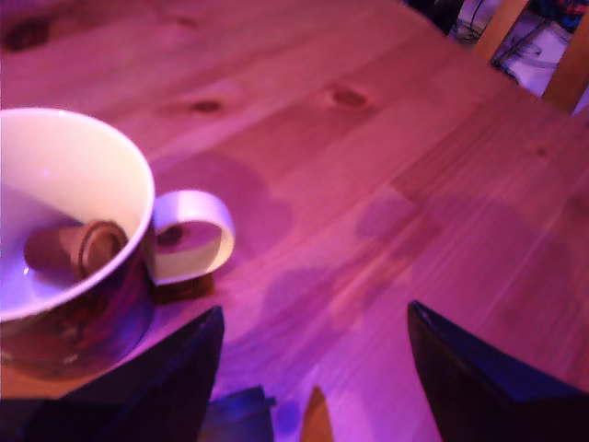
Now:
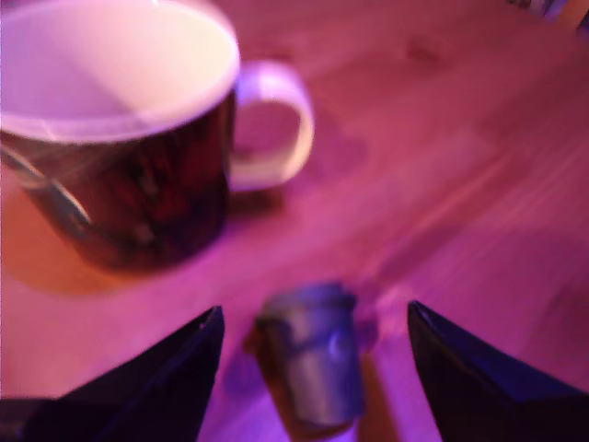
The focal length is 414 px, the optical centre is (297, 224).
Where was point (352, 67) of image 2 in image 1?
[281, 117]
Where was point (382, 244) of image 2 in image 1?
[307, 318]
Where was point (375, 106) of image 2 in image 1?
[302, 162]
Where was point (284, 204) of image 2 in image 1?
[214, 281]
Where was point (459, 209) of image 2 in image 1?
[378, 273]
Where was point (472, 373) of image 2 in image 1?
on the gripper
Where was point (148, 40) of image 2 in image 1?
[60, 149]
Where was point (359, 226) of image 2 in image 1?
[286, 301]
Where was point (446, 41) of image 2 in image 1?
[371, 83]
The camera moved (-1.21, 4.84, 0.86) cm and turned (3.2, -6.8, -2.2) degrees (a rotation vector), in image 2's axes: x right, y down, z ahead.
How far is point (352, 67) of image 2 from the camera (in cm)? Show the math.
In image 1: (281, 117)
Lens distortion: small
With the camera's turn undone = (281, 117) rotated by (-3.2, 6.8, 2.2) degrees = (334, 141)
Disparity in y = 141 - 67 = 74 px
Pixels from centre = 141 - 224 = -83 px
Depth = (focal length * move down - pixels from centre * move ahead) / disparity = (414 * 4.84 - (-83) * 0.86) / 74 = (2003.76 - (-71.38)) / 74 = 2075.14 / 74 = 28.0 cm
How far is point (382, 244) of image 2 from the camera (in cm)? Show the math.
In image 1: (307, 318)
Lens distortion: small
With the camera's turn undone = (307, 318) rotated by (-3.2, 6.8, 2.2) degrees = (353, 345)
Disparity in y = 345 - 244 = 101 px
Pixels from centre = 345 - 224 = 121 px
Depth = (focal length * move down - pixels from centre * move ahead) / disparity = (414 * 4.84 - 121 * 0.86) / 101 = (2003.76 - 104.06) / 101 = 1899.7 / 101 = 18.8 cm
